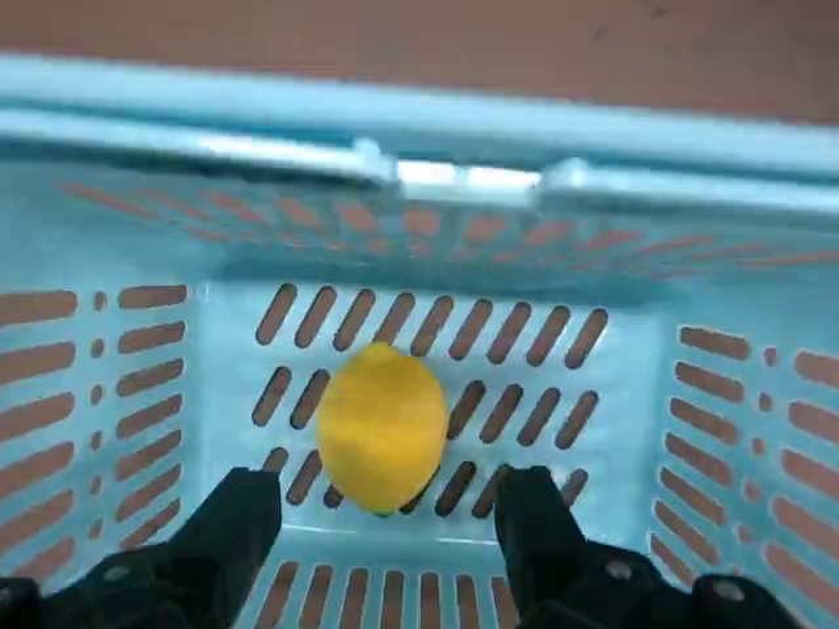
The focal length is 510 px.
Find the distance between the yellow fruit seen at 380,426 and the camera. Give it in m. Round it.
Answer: 0.23 metres
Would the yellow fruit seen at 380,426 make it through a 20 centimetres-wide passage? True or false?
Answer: true
